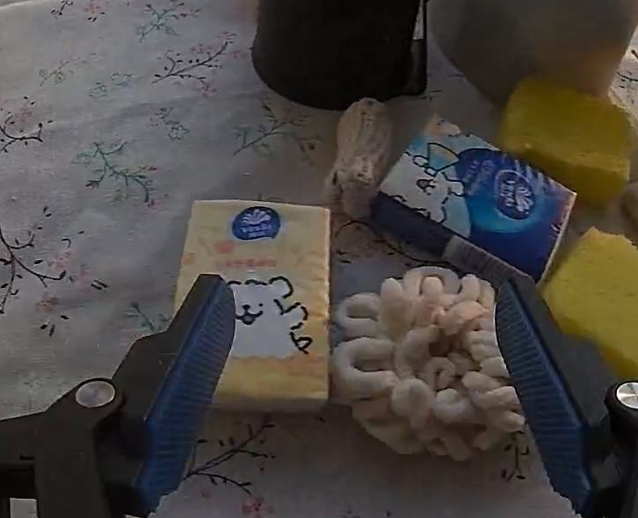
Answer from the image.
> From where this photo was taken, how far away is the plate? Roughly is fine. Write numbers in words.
Can't see any plate.
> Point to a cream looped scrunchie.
(426, 371)
